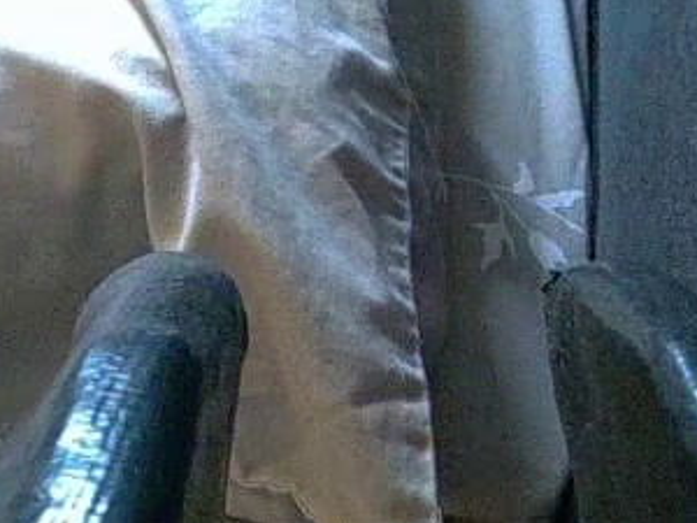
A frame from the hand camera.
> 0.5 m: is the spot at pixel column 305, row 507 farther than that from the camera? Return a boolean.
False
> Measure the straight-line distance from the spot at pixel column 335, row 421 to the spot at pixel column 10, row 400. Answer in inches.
5.3 in
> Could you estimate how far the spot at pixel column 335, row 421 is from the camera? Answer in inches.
10.7 in
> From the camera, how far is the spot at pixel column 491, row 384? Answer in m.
0.390 m
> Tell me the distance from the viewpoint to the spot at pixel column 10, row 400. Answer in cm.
34.0 cm
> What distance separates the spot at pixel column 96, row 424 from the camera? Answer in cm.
6.5 cm
